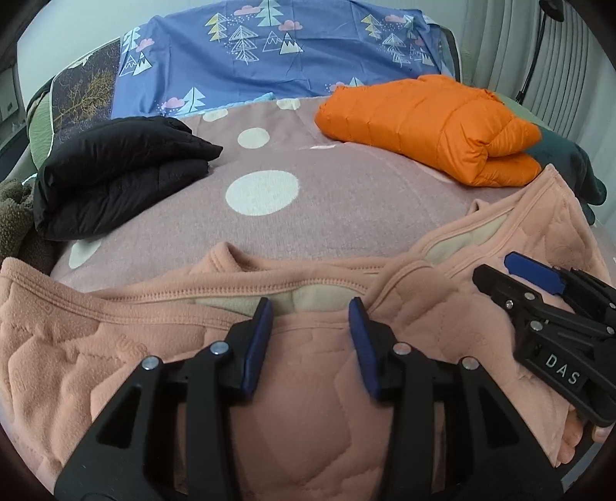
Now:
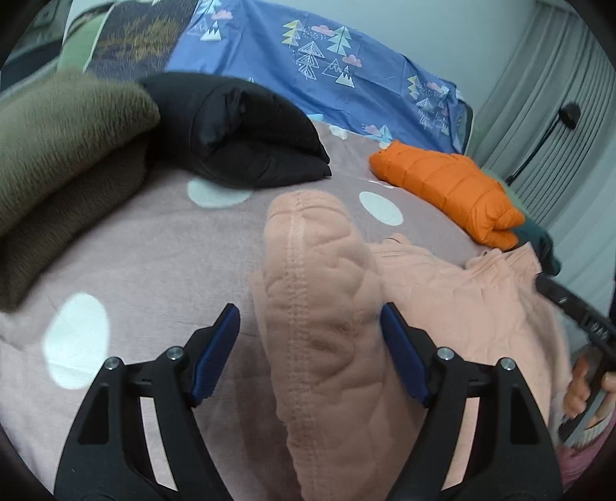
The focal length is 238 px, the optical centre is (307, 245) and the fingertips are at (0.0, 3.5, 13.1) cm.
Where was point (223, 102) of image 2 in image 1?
[38, 187]
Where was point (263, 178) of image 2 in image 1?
[100, 224]
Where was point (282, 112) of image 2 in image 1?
[100, 150]
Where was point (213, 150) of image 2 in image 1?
[45, 228]
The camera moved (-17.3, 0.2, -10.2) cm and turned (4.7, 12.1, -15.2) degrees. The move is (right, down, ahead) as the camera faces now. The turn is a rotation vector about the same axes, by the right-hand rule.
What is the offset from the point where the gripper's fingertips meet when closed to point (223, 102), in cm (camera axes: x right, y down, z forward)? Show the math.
Same point in image 1: (38, 187)
Lens distortion: too large to triangulate
Depth ~ 15.6 cm
Right of the camera ~ -6.7 cm
Down from the camera ~ -11.4 cm
From the fingertips = (right, down, depth) - fingertips = (-6.7, -11.4, 15.6) - (0.0, 3.5, 13.1) = (-6.7, -14.9, 2.5) cm
Between the fingers? no
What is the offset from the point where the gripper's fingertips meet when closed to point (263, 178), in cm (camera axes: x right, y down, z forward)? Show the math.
Same point in image 1: (100, 224)
Lens distortion: too large to triangulate
Depth ~ 22.4 cm
Right of the camera ~ -4.3 cm
Down from the camera ~ -6.5 cm
From the fingertips = (right, down, depth) - fingertips = (-4.3, -6.5, 22.4) - (0.0, 3.5, 13.1) = (-4.3, -10.0, 9.3) cm
Between the fingers? no
